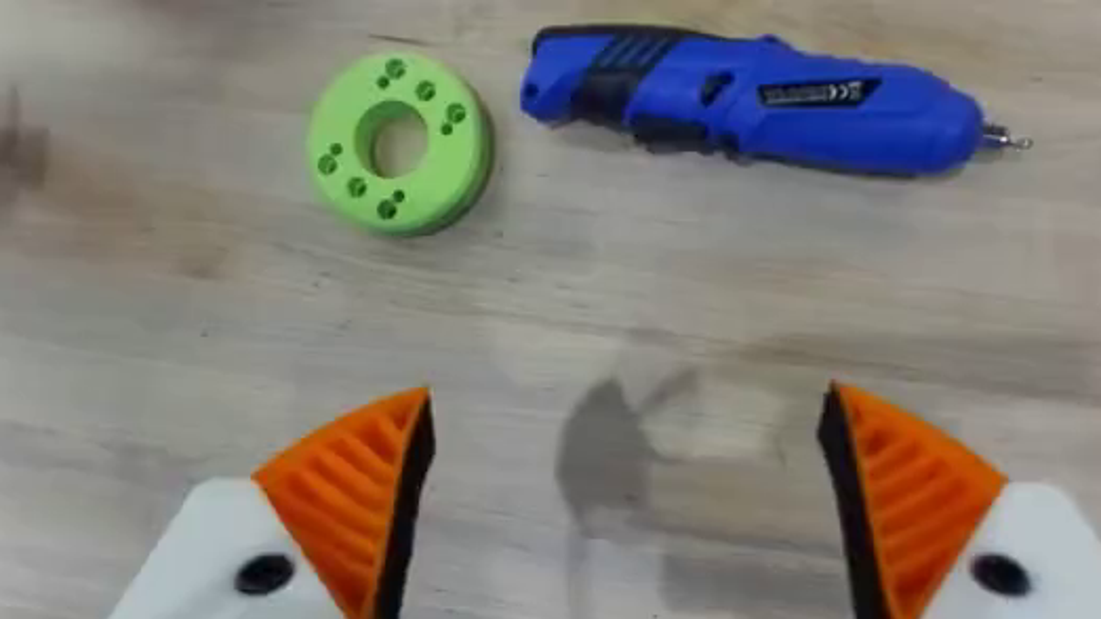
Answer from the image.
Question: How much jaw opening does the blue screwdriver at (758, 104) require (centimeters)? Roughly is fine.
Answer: approx. 5 centimeters

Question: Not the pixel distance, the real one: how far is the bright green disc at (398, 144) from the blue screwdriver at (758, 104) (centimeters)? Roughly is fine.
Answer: approx. 18 centimeters

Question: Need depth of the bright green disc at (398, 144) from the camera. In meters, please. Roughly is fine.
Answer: approx. 0.39 meters

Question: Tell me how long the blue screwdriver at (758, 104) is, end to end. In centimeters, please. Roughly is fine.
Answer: approx. 22 centimeters

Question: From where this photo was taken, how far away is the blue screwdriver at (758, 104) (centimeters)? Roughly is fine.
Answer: approx. 33 centimeters

